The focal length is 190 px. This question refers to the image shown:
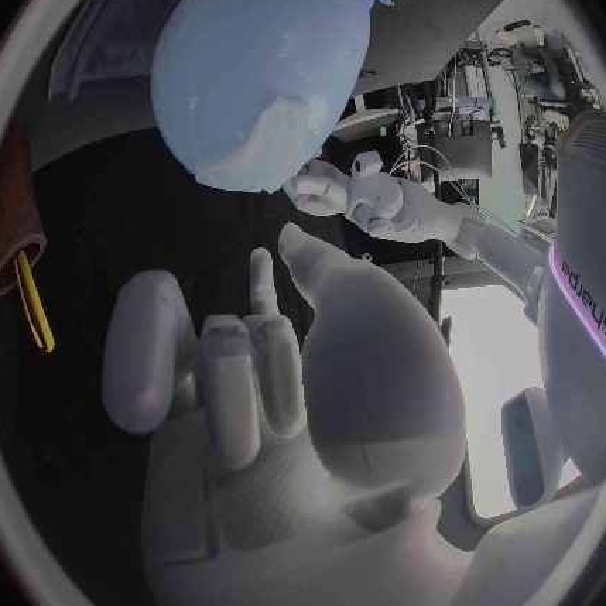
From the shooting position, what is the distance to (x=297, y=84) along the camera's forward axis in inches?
3.38

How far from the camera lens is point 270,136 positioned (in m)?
0.109

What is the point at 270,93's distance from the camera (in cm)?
8.6

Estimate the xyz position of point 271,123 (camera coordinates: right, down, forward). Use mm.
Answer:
(-20, -92, 101)

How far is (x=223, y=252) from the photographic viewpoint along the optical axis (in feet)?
2.555

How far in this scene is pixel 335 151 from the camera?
7.110 feet

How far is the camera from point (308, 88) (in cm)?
9.0

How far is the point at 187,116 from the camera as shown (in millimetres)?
89

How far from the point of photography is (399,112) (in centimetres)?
103.6

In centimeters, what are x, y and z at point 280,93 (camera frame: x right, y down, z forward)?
(-1.4, -10.1, 8.8)

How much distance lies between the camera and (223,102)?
0.085 m
